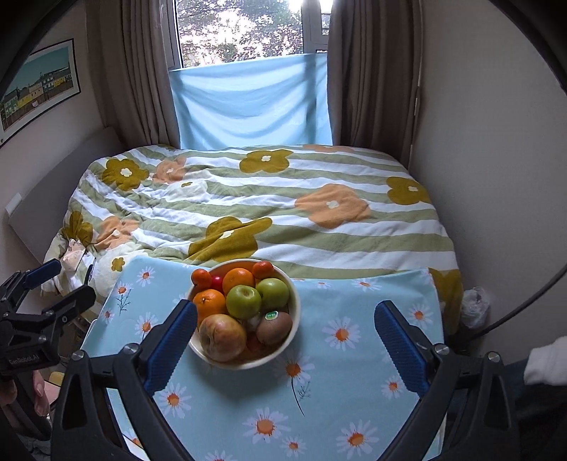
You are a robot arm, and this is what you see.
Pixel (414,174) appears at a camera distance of one hundred sixteen centimetres.
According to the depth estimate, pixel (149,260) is forty-six centimetres from the camera.
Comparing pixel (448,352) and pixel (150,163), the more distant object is pixel (150,163).
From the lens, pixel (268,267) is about thirty-seven centimetres away.
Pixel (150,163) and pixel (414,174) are one hundred seventy centimetres apart.
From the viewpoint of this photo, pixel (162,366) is seven centimetres away.
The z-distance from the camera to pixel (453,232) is eighty centimetres.
